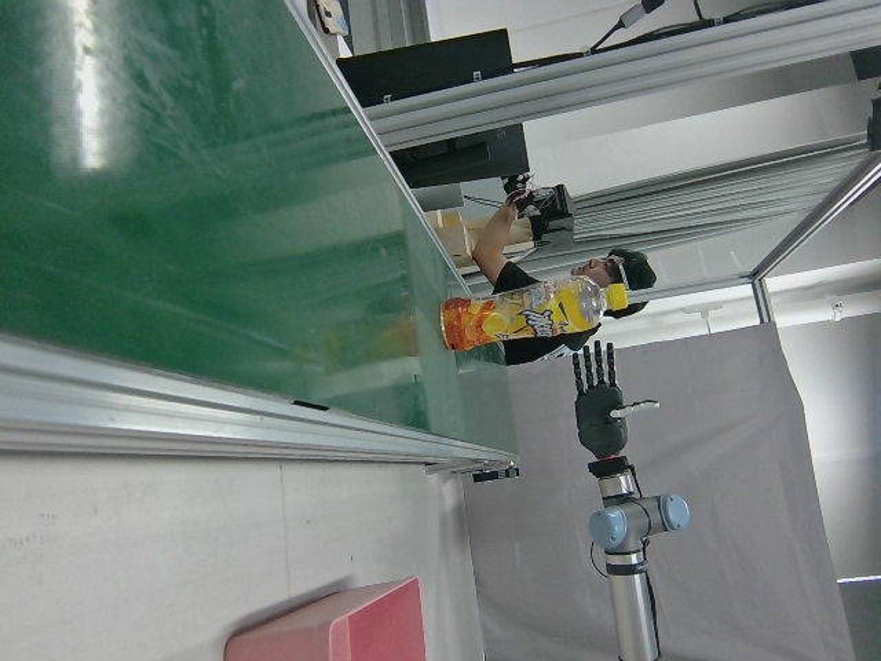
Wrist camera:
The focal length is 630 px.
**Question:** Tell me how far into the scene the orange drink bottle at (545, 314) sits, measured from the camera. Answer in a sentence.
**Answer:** The orange drink bottle at (545, 314) lies at roughly 784mm from the camera.

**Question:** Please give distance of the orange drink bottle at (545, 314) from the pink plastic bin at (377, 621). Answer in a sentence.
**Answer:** A string stretched from the orange drink bottle at (545, 314) to the pink plastic bin at (377, 621) would measure 460mm.

